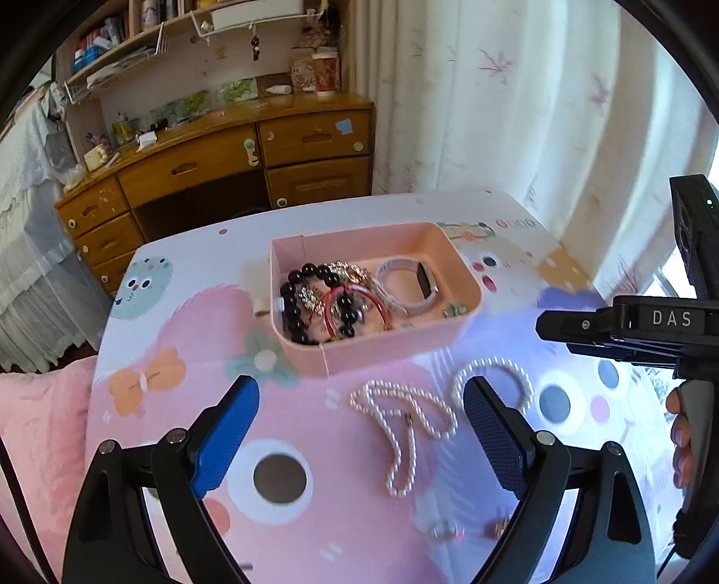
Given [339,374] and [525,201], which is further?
[525,201]

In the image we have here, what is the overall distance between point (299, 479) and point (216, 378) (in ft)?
0.376

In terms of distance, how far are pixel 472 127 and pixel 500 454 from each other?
462 millimetres

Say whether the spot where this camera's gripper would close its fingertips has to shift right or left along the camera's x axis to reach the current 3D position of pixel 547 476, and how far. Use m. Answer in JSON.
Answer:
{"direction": "right", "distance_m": 0.050}

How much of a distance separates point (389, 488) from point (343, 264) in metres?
0.217

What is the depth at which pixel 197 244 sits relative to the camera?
335mm

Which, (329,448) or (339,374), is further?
(339,374)

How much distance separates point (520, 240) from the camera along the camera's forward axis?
341 millimetres

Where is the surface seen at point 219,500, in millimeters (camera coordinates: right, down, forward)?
(-106, 149, 152)

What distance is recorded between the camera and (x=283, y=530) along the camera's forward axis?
0.143 metres

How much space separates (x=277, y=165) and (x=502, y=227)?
26.13 inches

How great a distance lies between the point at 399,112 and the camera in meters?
0.559

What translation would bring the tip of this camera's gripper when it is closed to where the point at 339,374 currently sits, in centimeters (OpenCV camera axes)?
(-1.5, 2.3, 9.3)

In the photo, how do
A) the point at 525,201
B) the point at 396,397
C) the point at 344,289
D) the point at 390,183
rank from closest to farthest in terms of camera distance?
the point at 396,397, the point at 344,289, the point at 525,201, the point at 390,183

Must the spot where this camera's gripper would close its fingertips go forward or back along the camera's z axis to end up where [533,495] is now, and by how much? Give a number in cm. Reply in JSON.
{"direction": "back", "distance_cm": 8.6}

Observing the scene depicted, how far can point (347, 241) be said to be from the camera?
0.278 meters

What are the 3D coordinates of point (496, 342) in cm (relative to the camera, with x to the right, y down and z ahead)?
(13.2, 3.6, 24.0)

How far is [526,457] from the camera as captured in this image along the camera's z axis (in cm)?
6.0

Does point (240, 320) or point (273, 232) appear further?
point (273, 232)

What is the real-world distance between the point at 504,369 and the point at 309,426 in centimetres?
17.5

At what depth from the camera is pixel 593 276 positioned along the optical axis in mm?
287

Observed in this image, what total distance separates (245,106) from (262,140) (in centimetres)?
28.7

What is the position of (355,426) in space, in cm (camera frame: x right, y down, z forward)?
(-0.2, 9.2, 19.6)

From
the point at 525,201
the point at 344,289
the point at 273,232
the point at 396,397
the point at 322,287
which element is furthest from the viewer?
the point at 525,201

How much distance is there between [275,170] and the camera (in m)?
0.744

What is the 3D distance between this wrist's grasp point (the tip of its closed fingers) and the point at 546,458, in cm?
9.3

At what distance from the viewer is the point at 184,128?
622 mm
